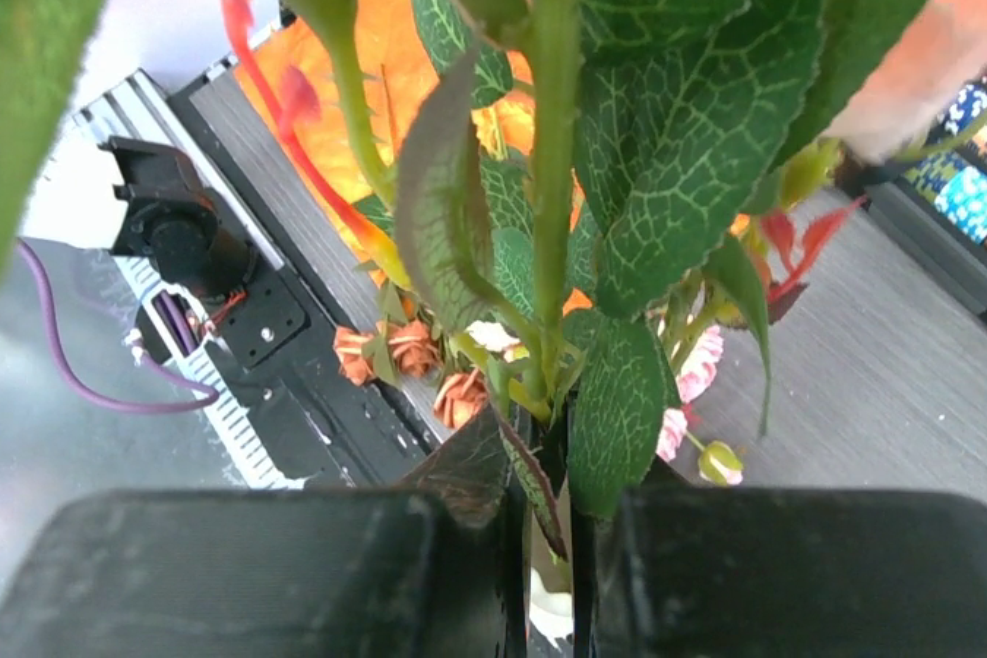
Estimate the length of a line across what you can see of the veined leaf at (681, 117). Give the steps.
Real size ≈ 1.9 cm
Edges: (622, 85), (768, 164)
Apparent size = √((768 − 622)² + (164 − 85)²) = 166 px
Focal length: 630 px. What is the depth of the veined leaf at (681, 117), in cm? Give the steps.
Depth = focal length × real size / apparent size = 630 × 1.9 / 166 = 7.2 cm
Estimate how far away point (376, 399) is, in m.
0.521
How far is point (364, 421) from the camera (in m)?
0.516
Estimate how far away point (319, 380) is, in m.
0.534
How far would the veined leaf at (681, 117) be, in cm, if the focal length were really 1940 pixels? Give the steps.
Depth = focal length × real size / apparent size = 1940 × 1.9 / 166 = 22.2 cm
